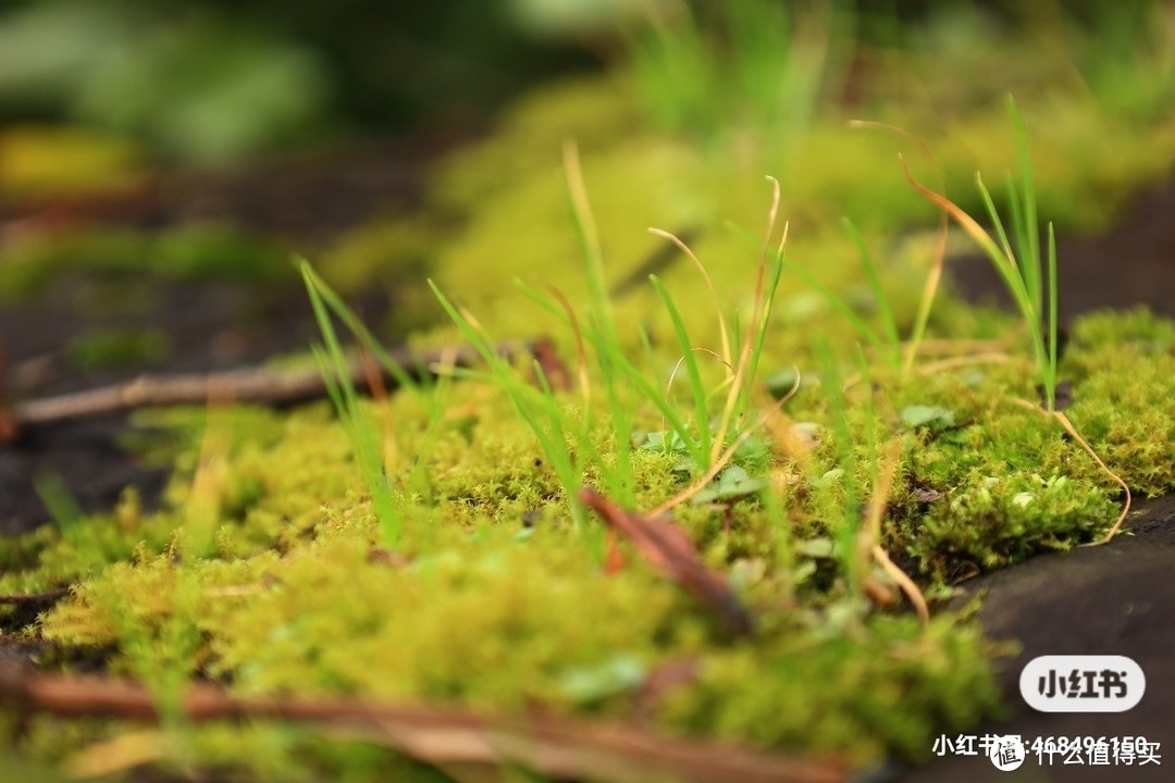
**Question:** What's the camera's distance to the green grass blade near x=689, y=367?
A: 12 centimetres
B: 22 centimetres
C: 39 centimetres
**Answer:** B

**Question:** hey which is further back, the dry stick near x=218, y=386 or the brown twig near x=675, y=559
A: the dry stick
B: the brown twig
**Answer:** A

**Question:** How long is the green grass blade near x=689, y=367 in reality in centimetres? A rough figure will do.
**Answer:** 3 centimetres

